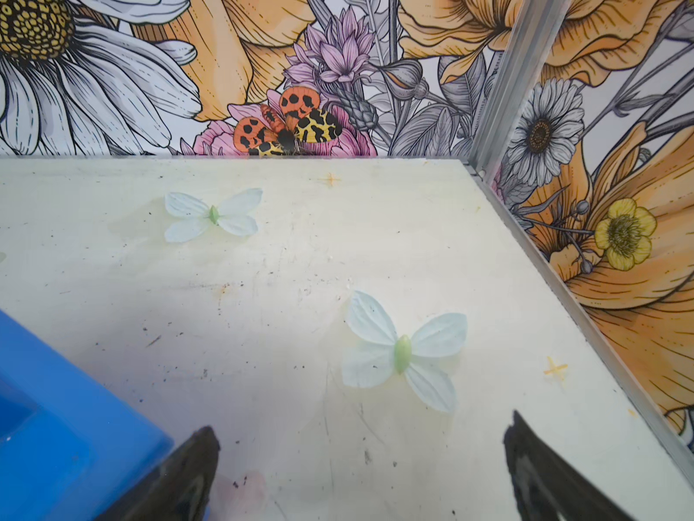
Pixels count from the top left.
**Question:** So how far away from us is the point at (238, 491) in this picture in inches? A rough figure will do. Leave out the unit.
**Answer:** 6

**Question:** which is nearer, the point at (140, 342) or the point at (35, 22)
**Answer:** point at (140, 342)

**Question:** For the point at (632, 479) and the point at (86, 132), whose distance to the camera is larger?
**Answer:** point at (86, 132)

**Question:** Please compute the straight-line distance between the point at (632, 479) and the point at (86, 132). Use inches. A rough figure will do. Leave out the unit.
**Answer:** 25

**Question:** how far away is the point at (240, 55) from the camera in this shot
Use inches. A rough figure will do. Leave out the unit.
**Answer:** 15

**Question:** What's the length of the vector from the point at (140, 342) to the point at (657, 215) in inches? A rough figure will do. Leave out the unit.
**Answer:** 18

**Question:** Tell me how far into the scene the point at (657, 215) sits, measured from the camera. Use inches. A rough figure will do. Leave out the unit.
**Answer:** 10

